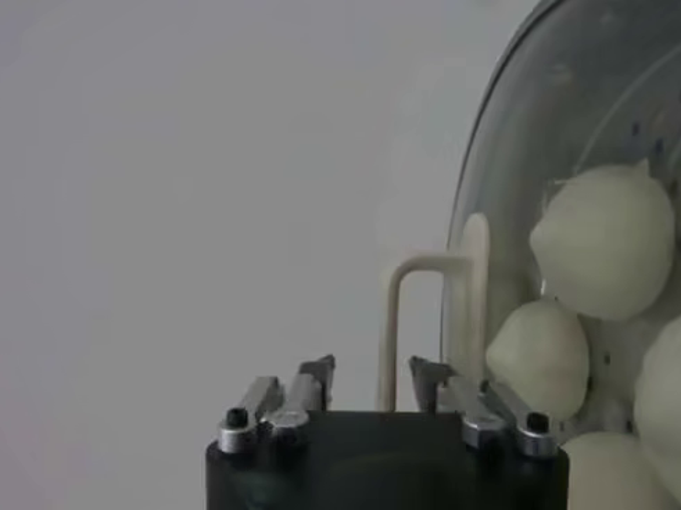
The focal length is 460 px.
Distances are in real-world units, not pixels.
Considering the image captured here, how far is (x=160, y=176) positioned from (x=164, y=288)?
0.433 feet

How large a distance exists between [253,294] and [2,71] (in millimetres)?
403

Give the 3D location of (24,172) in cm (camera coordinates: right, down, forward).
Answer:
(-37.9, -9.9, 55.7)

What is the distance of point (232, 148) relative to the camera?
54.1 centimetres

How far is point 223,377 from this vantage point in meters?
0.536

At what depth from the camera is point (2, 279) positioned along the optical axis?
55.6cm

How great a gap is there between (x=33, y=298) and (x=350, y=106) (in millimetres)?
440

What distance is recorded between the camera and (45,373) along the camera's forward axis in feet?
1.801

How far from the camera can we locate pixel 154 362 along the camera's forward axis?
54.0 cm

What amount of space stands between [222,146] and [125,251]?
6.67 inches

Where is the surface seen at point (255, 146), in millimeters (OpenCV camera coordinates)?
(-99, -128, 539)

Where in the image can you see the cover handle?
(391,333)

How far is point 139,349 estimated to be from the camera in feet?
1.779

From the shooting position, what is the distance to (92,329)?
0.547 meters

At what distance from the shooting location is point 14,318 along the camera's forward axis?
1.817 feet
